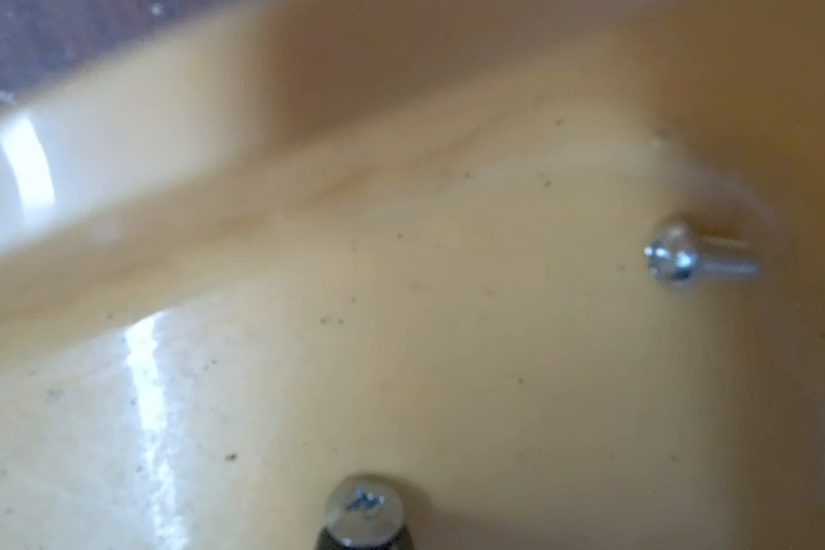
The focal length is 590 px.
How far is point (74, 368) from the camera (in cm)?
9.4
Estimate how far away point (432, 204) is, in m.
0.09
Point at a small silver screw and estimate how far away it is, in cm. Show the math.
Pixel: (684, 255)
Edge pixels: (647, 257), (744, 244)
Span in the image = sqrt((744 - 647)^2 + (257 - 244)^2) = 98 px
Real span: about 1.4 cm
Distance from the camera = focal length * real span / span in the image = 590 * 1.4 / 98 = 8.4 cm
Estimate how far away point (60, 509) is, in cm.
9.7
